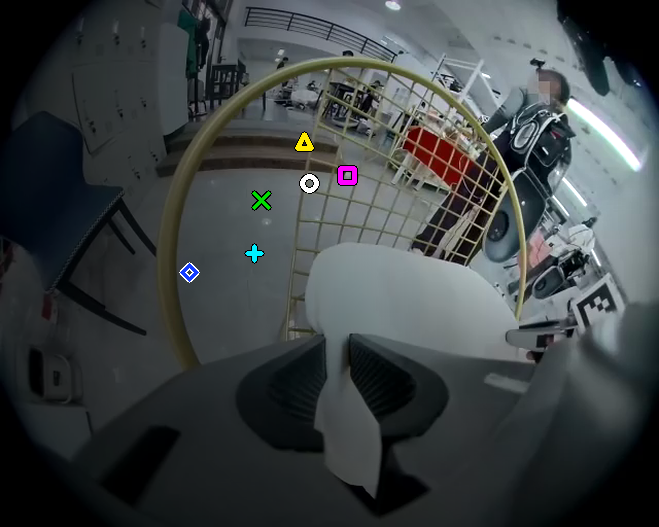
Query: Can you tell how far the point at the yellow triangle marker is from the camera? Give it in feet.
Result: 4.5 ft.
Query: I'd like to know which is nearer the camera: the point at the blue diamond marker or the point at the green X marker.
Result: The point at the blue diamond marker.
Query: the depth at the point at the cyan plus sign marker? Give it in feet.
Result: 2.3 ft.
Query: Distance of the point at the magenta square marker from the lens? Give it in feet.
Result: 4.9 ft.
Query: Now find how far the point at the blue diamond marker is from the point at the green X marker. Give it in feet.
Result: 2.0 ft.
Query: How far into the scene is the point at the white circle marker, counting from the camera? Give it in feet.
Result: 4.0 ft.
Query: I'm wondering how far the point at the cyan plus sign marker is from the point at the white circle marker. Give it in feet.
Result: 2.7 ft.
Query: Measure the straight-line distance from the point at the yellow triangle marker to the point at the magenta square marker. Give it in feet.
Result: 1.9 ft.
